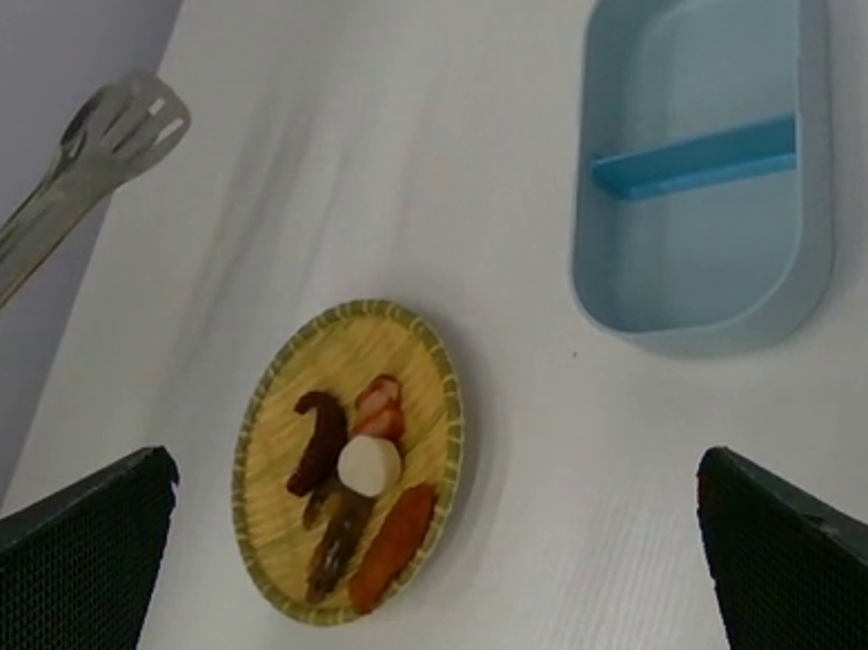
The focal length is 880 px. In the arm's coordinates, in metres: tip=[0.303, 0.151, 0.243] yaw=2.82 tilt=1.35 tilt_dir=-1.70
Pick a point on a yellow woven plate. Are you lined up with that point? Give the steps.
Yellow woven plate: pixel (354, 343)
Where the gripper would land if lowered vertically: (843, 593)
Gap right in the image ≈ -0.241 m
Gap up in the image ≈ 0.158 m
Image right, in the arm's axes = (cos(yaw), sin(yaw)) = (cos(2.82), sin(2.82)) = (-0.949, 0.316)
Image up, in the arm's axes = (-sin(yaw), cos(yaw)) = (-0.316, -0.949)
Move = gap right · image right + gap up · image up = -0.241 · (-0.949, 0.316) + 0.158 · (-0.316, -0.949) = (0.179, -0.226) m
Goal = tip + move = (0.303, 0.151) + (0.179, -0.226) = (0.482, -0.075) m
Distance to move = √(0.179² + (-0.226)²) = 0.288 m
Lined up (within 0.02 m)? 0.288 ≥ 0.02, so no
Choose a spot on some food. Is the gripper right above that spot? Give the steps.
Food: pixel (395, 546)
Where the gripper would land if lowered vertically: (843, 593)
Gap right in the image ≈ -0.193 m
Gap up in the image ≈ 0.035 m
Image right, in the arm's axes = (cos(yaw), sin(yaw)) = (cos(2.82), sin(2.82)) = (-0.949, 0.316)
Image up, in the arm's axes = (-sin(yaw), cos(yaw)) = (-0.316, -0.949)
Move = gap right · image right + gap up · image up = -0.193 · (-0.949, 0.316) + 0.035 · (-0.316, -0.949) = (0.172, -0.094) m
Goal = tip + move = (0.303, 0.151) + (0.172, -0.094) = (0.475, 0.057) m
Distance to move = √(0.172² + (-0.094)²) = 0.196 m
Lined up (within 0.02 m)? 0.196 ≥ 0.02, so no
